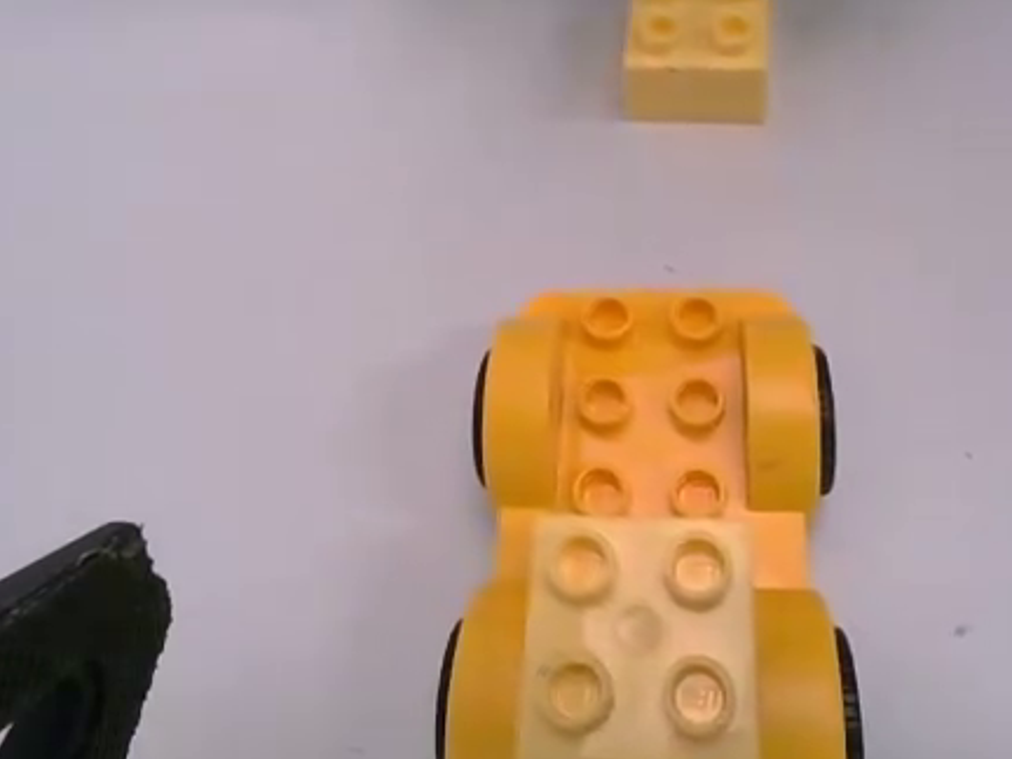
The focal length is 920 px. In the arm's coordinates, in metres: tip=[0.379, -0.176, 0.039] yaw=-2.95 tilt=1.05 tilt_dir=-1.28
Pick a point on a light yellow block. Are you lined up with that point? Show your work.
Light yellow block: at (638, 636)
Spot straight below the gripper: (645, 643)
Error right in the image: about -0.001 m
Error up in the image: about 0.001 m
Image right, in the arm's axes = (cos(yaw), sin(yaw)) = (cos(-2.95), sin(-2.95)) = (-0.982, -0.190)
Image up, in the arm's axes = (-sin(yaw), cos(yaw)) = (0.190, -0.982)
Move = error right * image right + error up * image up = -0.001 * (-0.982, -0.190) + 0.001 * (0.190, -0.982) = (0.001, -0.001) m
Target = tip + move = (0.379, -0.176) + (0.001, -0.001) = (0.380, -0.177) m
Distance to move = sqrt(0.001^2 + (-0.001)^2) = 0.001 m
Lined up (within 0.02 m)? 0.001 < 0.02, so yes
